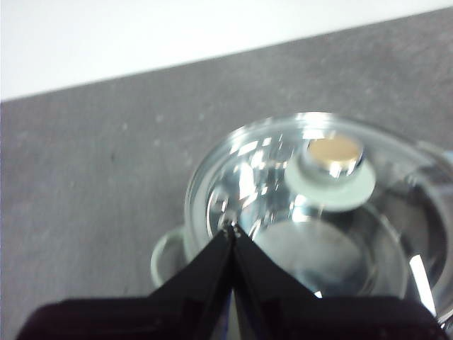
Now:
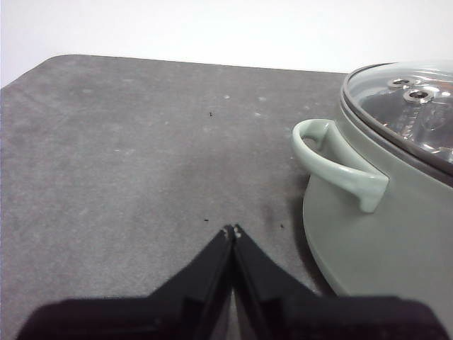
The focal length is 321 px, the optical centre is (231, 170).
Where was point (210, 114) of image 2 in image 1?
[112, 157]
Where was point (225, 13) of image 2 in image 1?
[97, 30]
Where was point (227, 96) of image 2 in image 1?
[125, 126]
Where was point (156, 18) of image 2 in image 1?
[28, 54]
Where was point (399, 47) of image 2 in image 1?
[278, 15]
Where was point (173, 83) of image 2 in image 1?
[68, 123]
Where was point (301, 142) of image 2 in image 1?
[155, 273]
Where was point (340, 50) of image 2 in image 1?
[223, 33]
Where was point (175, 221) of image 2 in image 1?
hidden
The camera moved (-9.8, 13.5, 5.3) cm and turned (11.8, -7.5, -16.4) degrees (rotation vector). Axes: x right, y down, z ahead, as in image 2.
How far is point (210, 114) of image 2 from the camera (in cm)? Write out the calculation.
Match in image 1: (112, 157)
Lens distortion: small
Without the rotation = (112, 157) rotated by (-11.8, 7.5, 16.4) degrees = (156, 196)
Disparity in y = 196 - 114 = 82 px
Pixels from centre = 196 - 170 = 26 px
Depth = (focal length * move down - pixels from centre * move ahead) / disparity = (321 * 13.5 - 26 * 5.3) / 82 = (4333.5 - 137.8) / 82 = 4195.7 / 82 = 51.2 cm
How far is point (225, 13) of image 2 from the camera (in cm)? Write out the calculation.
Match in image 1: (97, 30)
Lens distortion: small
Without the rotation = (97, 30) rotated by (-11.8, 7.5, 16.4) degrees = (182, 83)
Disparity in y = 83 - 13 = 70 px
Pixels from centre = 83 - 170 = -87 px
Depth = (focal length * move down - pixels from centre * move ahead) / disparity = (321 * 13.5 - (-87) * 5.3) / 70 = (4333.5 - (-461.1)) / 70 = 4794.6 / 70 = 68.5 cm
